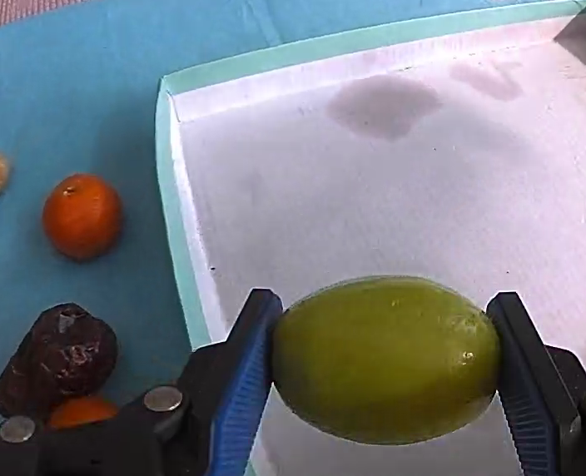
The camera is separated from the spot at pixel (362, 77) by 27.8 centimeters.
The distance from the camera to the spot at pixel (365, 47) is 26.7 centimeters.
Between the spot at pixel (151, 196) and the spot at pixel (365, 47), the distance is 14.0 centimeters.
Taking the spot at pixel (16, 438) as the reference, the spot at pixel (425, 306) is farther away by 3.0 centimeters.
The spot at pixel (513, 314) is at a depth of 10.2 centimeters.
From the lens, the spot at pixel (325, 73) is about 27.2 centimeters away.
